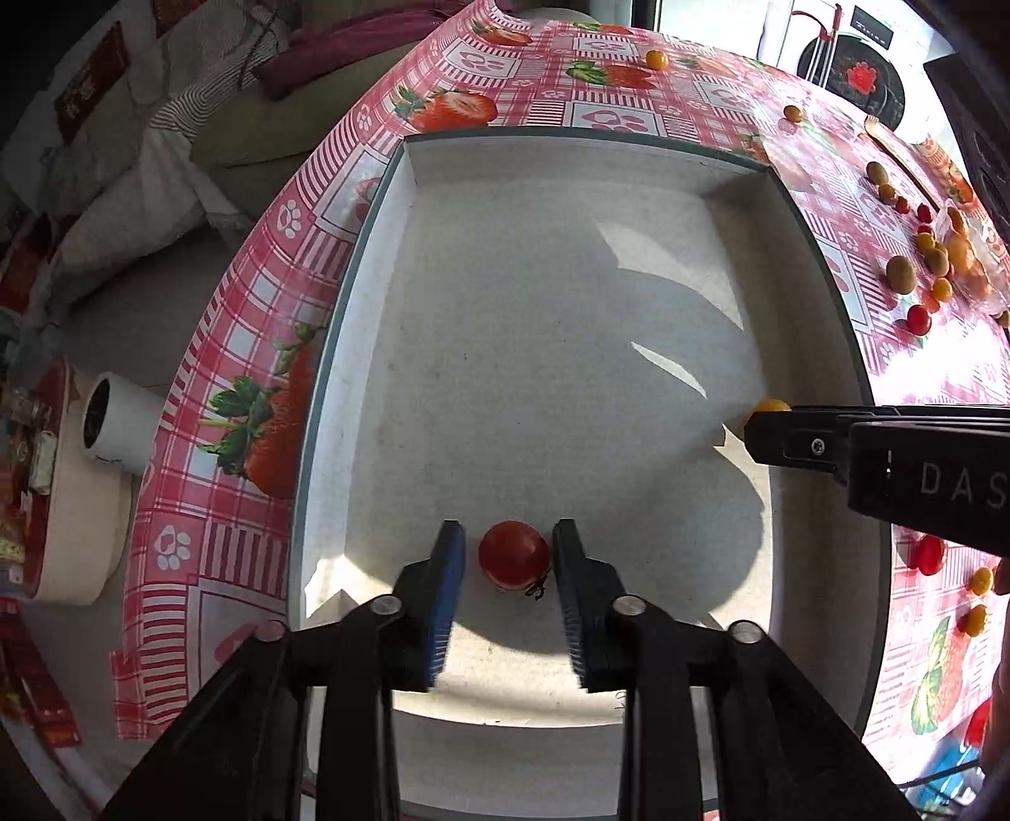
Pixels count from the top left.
**Question:** How far should the jaws open to grab the red cherry tomato at <513, 554>?
**Answer:** ~21 millimetres

**Question:** Guess how far the red cherry tomato at <513, 554> is from the lens.
**Answer:** ~112 millimetres

